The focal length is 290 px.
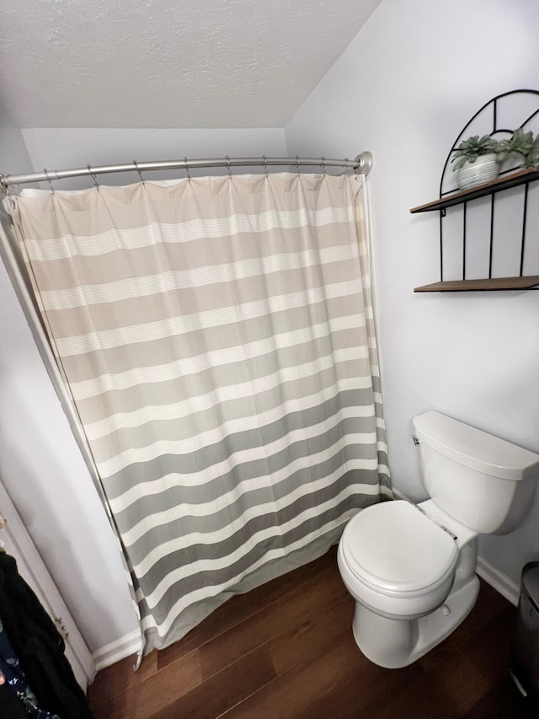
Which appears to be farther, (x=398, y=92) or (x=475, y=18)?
(x=398, y=92)

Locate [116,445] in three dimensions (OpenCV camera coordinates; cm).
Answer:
(-57, 32, 109)

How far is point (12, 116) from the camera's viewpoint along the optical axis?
129 cm

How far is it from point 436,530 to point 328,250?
1232 mm

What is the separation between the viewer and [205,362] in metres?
1.18

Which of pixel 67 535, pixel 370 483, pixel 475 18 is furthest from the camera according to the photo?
pixel 370 483

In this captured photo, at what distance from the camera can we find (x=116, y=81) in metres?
1.18

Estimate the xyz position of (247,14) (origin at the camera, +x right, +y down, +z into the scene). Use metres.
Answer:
(-0.07, -1.14, 0.96)

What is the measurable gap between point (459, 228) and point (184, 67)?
48.7 inches

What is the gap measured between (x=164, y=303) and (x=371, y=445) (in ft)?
4.13

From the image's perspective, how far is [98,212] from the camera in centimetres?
97

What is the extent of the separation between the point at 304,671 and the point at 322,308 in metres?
1.49

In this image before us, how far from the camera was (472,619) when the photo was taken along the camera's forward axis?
122 centimetres

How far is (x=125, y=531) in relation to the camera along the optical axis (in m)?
1.13

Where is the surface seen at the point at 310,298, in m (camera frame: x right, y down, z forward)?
(0.19, -0.28, 1.32)

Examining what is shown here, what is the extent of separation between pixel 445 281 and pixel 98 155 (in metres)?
1.81

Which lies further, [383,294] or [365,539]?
[383,294]

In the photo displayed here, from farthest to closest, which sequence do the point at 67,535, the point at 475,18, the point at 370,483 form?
the point at 370,483, the point at 67,535, the point at 475,18

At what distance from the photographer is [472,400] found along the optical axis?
3.86 ft

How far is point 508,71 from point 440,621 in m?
1.93

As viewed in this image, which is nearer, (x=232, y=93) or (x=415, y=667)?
(x=415, y=667)

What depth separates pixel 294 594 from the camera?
4.70ft

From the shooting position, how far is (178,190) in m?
1.04
